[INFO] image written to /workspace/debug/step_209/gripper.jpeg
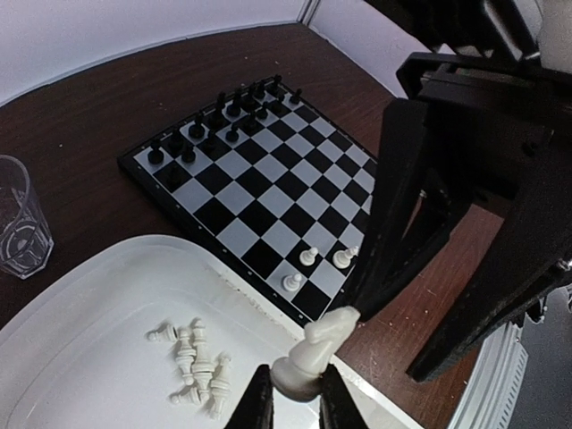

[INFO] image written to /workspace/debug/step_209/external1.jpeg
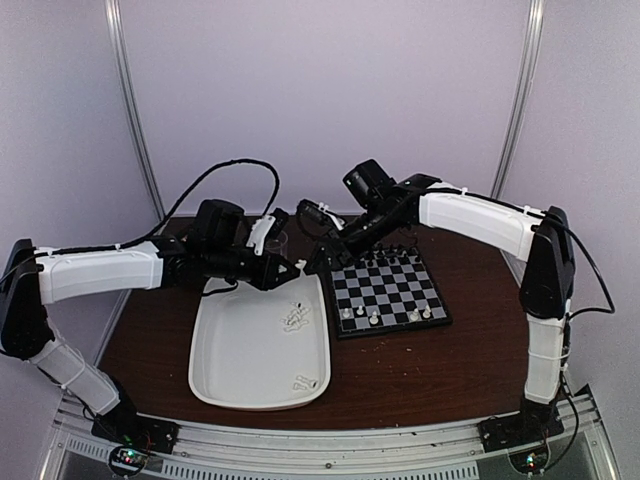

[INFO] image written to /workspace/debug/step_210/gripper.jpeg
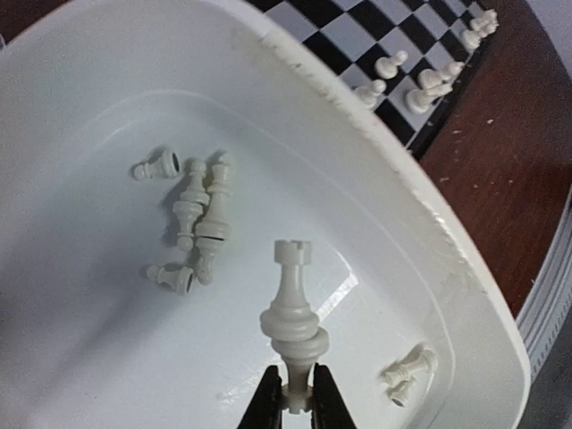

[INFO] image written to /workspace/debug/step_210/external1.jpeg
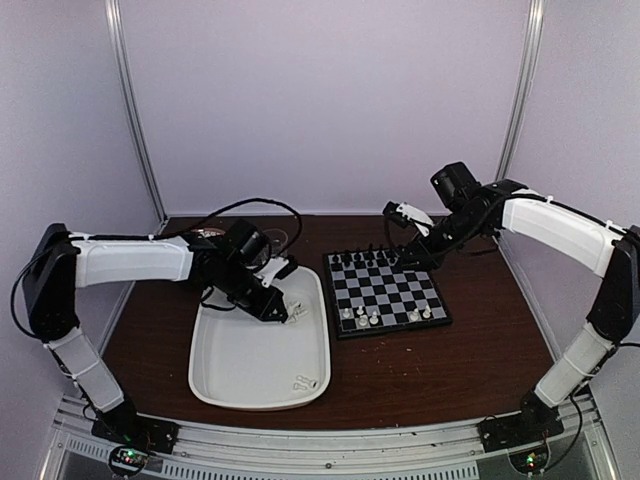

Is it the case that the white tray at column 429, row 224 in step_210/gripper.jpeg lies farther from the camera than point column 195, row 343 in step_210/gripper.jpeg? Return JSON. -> {"result": false}
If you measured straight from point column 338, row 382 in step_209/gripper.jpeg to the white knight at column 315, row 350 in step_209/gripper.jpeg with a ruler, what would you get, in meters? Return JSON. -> {"result_m": 0.012}
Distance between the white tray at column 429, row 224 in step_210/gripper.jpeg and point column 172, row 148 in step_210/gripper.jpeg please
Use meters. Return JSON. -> {"result_m": 0.134}
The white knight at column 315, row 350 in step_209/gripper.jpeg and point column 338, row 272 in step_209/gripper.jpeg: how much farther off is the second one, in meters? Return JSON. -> {"result_m": 0.230}
